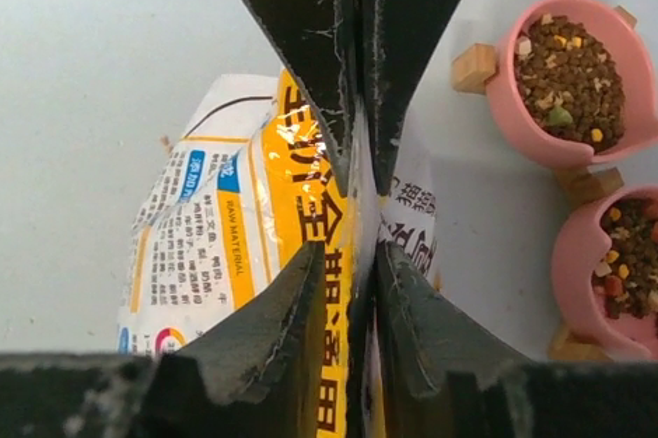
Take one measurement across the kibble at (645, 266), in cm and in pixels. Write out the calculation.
True size ≈ 8.5 cm
Endpoints: (638, 317), (655, 202)
Size in pixels = √((655 - 638)² + (317 - 202)²) = 116 px
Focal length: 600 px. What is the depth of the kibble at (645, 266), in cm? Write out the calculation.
Distance = focal length × true size / size in pixels = 600 × 8.5 / 116 = 44.0 cm
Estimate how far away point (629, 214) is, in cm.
44.2
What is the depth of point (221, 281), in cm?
20.6
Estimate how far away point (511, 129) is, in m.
0.434
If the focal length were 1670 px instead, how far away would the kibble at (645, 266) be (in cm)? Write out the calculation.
Distance = focal length × true size / size in pixels = 1670 × 8.5 / 116 = 122.4 cm
